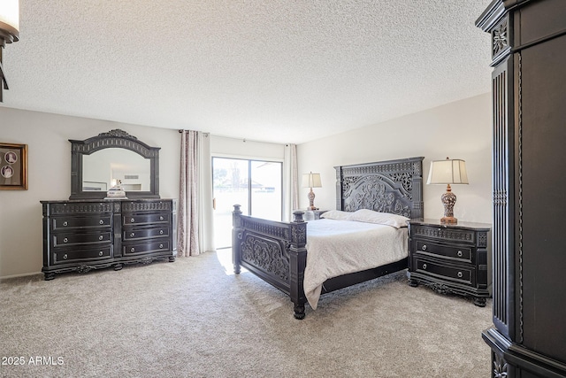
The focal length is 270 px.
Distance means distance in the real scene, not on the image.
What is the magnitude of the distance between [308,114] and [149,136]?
2.89 m

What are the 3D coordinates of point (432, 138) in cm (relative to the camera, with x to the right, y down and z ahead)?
(213, -72, 381)

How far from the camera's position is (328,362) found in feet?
6.10

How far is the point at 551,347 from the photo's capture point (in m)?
0.81

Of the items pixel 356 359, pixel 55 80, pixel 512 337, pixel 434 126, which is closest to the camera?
pixel 512 337

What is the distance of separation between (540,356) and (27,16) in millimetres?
3155

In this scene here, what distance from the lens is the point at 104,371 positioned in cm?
178

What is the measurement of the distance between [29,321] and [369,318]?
312 centimetres

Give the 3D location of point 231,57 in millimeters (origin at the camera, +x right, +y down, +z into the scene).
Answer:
(-449, -1144, 2316)

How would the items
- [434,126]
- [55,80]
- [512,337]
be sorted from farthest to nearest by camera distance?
[434,126], [55,80], [512,337]

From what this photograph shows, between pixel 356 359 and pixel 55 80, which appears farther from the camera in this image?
pixel 55 80

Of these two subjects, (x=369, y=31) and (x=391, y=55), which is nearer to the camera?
(x=369, y=31)

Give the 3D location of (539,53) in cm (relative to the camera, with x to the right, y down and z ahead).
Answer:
(80, -42, 83)

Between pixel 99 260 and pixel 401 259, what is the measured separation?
13.9ft

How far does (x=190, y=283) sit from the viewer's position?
347 centimetres

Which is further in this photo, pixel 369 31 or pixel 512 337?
pixel 369 31

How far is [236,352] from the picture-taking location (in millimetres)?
1975

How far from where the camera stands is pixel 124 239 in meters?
4.12

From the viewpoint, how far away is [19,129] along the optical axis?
381cm

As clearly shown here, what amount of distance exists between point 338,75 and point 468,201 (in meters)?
2.39

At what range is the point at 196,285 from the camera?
11.2 ft

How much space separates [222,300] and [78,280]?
2194mm

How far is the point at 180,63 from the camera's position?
2.42 m
